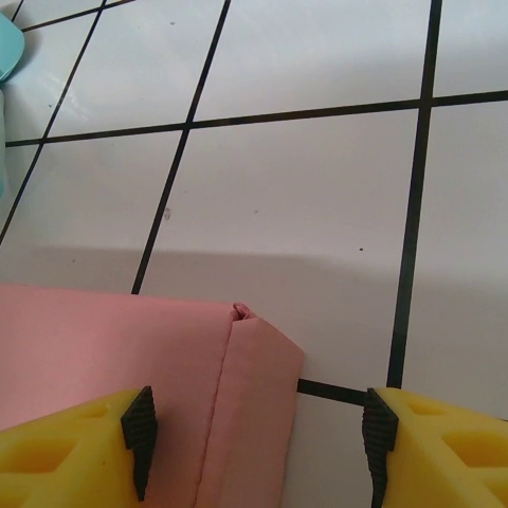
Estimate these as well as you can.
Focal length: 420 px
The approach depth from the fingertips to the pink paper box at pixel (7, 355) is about 28mm.
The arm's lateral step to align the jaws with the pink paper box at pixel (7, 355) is 74mm to the left.
